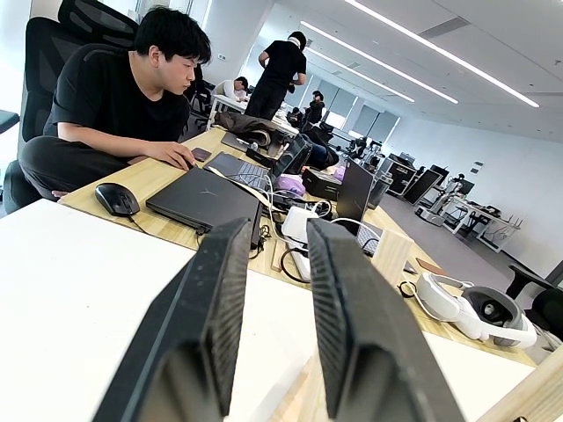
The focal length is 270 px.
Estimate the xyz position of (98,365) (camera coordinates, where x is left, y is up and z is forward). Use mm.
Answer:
(188, -154, 278)

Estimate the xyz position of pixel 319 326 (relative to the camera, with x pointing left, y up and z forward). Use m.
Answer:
(-0.011, -0.030, 0.073)

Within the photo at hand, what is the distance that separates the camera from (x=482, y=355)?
0.61m

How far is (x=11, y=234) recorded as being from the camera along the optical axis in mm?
371

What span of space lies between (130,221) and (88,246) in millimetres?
112

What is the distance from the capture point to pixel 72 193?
51.8 cm

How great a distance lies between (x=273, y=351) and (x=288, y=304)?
11.8 centimetres

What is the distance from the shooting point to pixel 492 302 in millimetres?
763

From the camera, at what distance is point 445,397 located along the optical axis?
44 millimetres

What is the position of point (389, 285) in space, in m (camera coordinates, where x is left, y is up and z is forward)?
(-0.026, -0.016, 0.063)

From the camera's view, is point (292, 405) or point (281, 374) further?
point (281, 374)

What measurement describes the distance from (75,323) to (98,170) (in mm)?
587

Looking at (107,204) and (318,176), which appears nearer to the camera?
(107,204)

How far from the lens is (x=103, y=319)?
32.2cm

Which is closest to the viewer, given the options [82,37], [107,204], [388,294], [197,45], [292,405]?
[388,294]

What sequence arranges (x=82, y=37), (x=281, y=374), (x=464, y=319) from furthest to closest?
(x=82, y=37), (x=464, y=319), (x=281, y=374)

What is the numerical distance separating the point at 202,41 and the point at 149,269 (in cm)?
84.0

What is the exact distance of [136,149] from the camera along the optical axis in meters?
0.84

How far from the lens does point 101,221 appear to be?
0.47m

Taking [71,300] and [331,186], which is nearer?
[71,300]

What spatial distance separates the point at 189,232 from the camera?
1.866 feet

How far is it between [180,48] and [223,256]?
1032 millimetres
